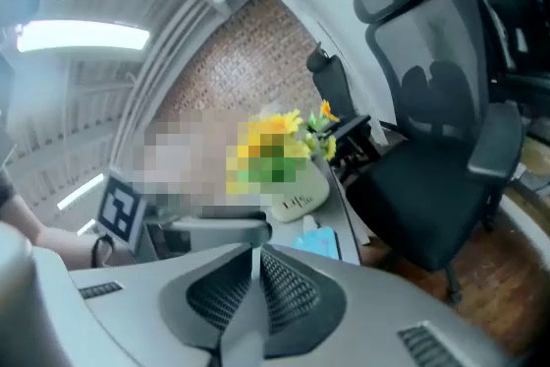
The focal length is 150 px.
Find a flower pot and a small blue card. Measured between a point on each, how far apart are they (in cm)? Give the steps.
Flower pot: pixel (298, 198), depth ≈ 24.1 cm
Small blue card: pixel (320, 241), depth ≈ 18.3 cm
Offset across the image ≈ 5.4 cm
Depth offset = 24.1 - 18.3 = 5.8 cm
Straight-line distance = √(offset across the image² + depth offset²) = √(5.4² + 5.8²) = 7.9 cm
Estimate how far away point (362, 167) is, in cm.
121.8
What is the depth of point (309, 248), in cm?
18.5
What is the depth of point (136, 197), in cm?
12.0
